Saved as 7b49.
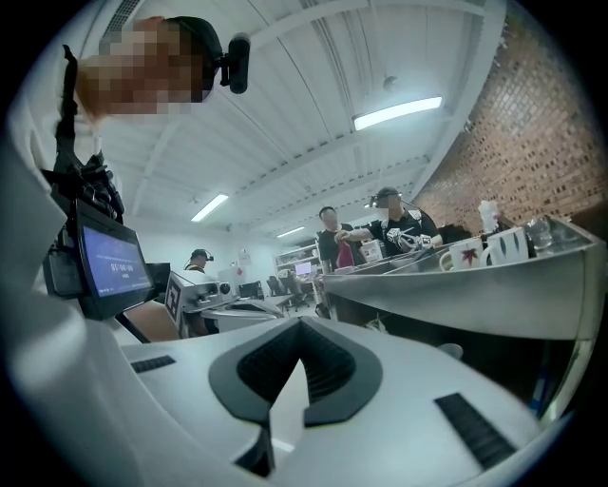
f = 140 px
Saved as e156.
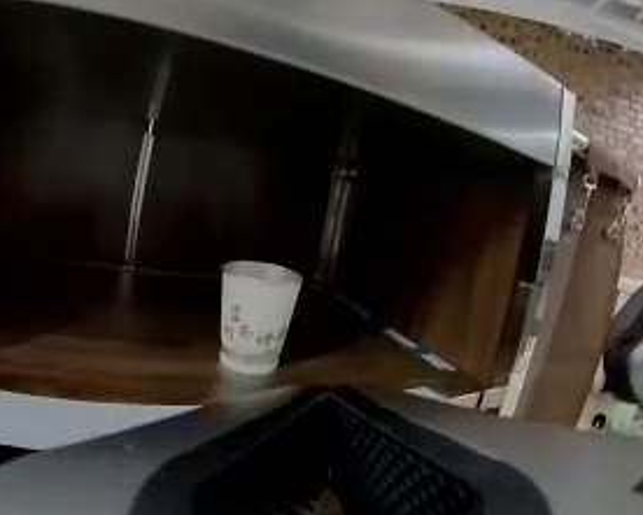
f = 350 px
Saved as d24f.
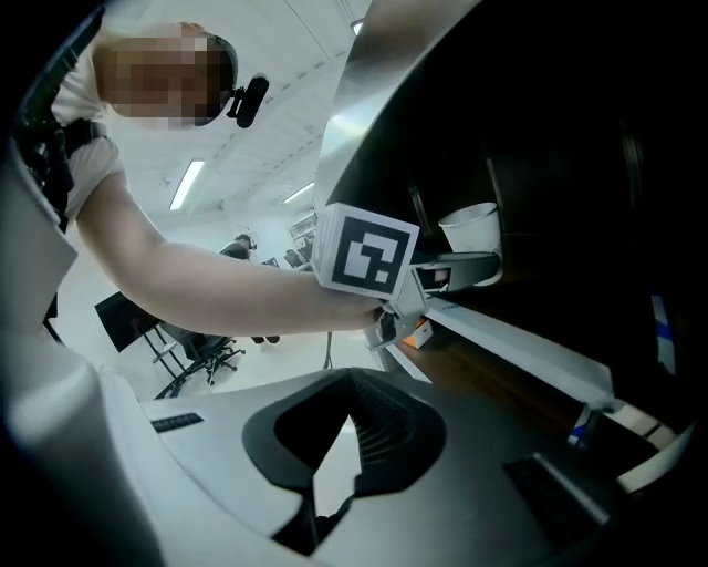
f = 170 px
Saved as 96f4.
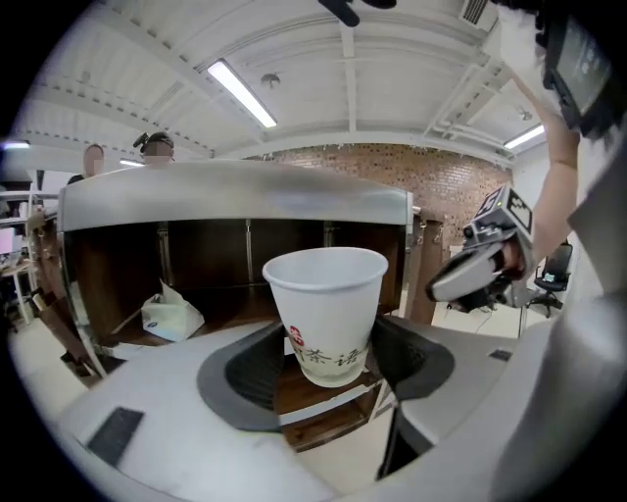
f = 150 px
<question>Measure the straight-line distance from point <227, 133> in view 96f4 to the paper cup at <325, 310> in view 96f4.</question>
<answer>3.31 meters</answer>
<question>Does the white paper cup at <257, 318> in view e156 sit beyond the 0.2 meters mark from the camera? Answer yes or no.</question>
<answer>yes</answer>
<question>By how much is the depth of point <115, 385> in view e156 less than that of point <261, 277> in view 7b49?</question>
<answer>3.85 meters</answer>
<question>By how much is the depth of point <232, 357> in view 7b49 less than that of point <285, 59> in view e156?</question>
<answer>0.11 meters</answer>
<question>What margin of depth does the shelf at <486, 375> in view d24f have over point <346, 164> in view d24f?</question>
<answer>0.11 meters</answer>
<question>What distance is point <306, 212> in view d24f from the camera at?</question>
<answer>4.58 meters</answer>
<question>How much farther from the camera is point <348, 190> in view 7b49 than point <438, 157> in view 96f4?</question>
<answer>1.36 meters</answer>
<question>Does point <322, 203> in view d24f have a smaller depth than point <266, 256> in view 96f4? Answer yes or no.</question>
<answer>yes</answer>
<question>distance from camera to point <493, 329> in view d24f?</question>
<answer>0.14 meters</answer>
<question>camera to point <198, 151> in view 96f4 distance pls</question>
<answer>2.17 meters</answer>
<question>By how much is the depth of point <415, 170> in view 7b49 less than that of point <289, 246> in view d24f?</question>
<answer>1.45 meters</answer>
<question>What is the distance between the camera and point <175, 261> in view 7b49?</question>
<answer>2.53 meters</answer>
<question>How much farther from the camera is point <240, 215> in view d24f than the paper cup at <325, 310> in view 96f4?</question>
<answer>3.28 meters</answer>
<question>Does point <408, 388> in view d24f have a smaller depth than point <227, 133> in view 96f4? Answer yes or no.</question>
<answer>yes</answer>
